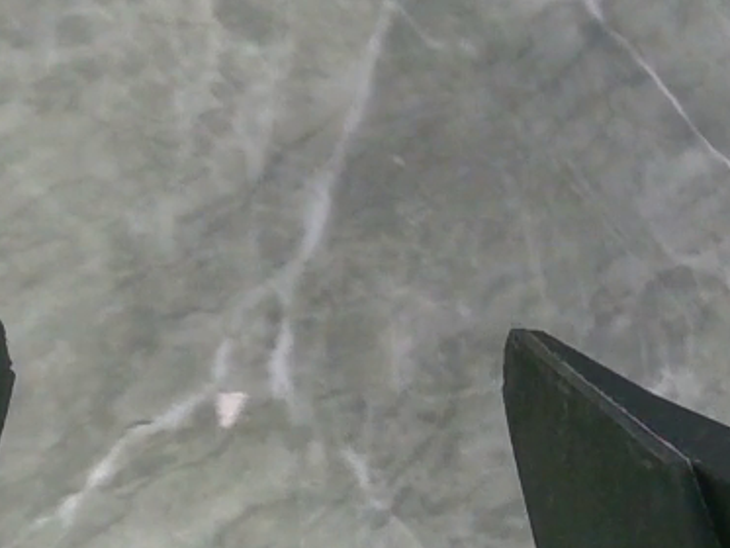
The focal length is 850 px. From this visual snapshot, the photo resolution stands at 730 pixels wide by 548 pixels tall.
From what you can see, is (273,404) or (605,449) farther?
(273,404)

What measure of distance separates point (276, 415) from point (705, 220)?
127 millimetres

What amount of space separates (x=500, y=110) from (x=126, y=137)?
107 mm

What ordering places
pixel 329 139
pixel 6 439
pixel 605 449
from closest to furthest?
pixel 605 449 → pixel 6 439 → pixel 329 139

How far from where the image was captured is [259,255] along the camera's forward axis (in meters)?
0.232

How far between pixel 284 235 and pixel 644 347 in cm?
10.0

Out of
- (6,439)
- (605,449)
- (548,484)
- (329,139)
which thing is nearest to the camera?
(605,449)

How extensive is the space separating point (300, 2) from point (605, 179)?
0.335ft

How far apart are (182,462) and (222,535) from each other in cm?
2.1

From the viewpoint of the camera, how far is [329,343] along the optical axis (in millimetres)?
226

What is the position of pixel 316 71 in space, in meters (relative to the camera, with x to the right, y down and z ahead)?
(-0.015, -0.059, 0.246)

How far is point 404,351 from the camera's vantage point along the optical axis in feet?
0.745

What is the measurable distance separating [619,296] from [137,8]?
16.1cm

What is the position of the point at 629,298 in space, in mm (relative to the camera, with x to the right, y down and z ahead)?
(70, 6, 233)

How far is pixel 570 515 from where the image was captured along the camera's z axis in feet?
0.389

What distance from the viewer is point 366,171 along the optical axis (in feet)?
0.783

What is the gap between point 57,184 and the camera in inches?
9.22

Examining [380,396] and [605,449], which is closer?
[605,449]

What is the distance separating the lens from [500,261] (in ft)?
0.767

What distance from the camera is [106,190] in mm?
234

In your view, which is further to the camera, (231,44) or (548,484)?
(231,44)

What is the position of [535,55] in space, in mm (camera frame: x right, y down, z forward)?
(49, -63, 249)

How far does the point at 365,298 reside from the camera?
9.05 inches
